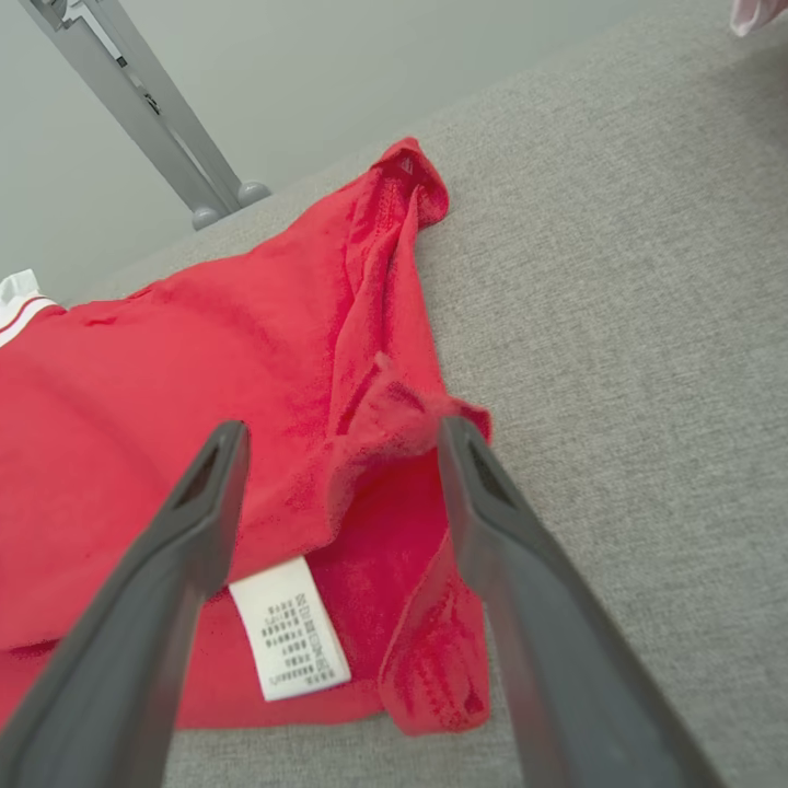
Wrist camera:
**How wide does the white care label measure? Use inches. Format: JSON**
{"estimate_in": 0.9}

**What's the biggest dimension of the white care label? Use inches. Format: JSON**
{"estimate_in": 1.3}

